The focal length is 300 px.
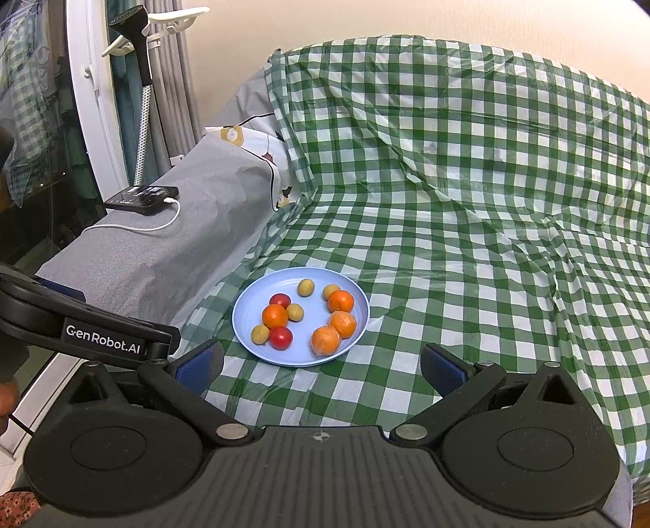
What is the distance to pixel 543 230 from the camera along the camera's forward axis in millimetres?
570

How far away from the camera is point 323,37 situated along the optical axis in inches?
28.59

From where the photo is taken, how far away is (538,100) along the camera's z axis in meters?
0.52

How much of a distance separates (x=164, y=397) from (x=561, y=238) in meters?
0.76

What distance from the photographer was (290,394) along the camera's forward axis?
34.9 cm

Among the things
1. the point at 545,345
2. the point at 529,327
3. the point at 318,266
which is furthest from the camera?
the point at 318,266

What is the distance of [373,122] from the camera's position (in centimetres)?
66.3

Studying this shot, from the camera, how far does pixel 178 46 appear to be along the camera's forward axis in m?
0.80

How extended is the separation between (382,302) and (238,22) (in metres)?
1.02

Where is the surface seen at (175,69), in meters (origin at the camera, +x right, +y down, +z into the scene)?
(-0.530, -0.730, 0.822)

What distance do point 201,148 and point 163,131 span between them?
0.41 metres

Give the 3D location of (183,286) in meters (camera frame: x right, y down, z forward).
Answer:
(-0.225, 0.023, 0.456)

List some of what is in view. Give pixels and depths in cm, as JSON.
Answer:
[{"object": "phone", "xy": [142, 200], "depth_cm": 43.0}]

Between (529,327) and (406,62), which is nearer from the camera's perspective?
(529,327)

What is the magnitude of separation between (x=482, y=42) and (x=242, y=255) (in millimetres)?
844

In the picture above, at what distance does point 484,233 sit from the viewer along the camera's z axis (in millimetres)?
586

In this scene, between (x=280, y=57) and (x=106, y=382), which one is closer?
(x=106, y=382)

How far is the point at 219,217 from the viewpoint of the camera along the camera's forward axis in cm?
52.4
